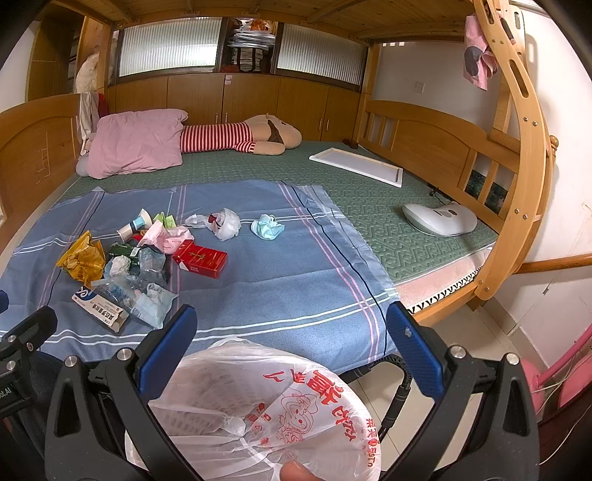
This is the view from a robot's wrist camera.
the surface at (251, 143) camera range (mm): 1113
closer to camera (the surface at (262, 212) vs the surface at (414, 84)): surface at (262, 212)
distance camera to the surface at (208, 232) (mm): 519
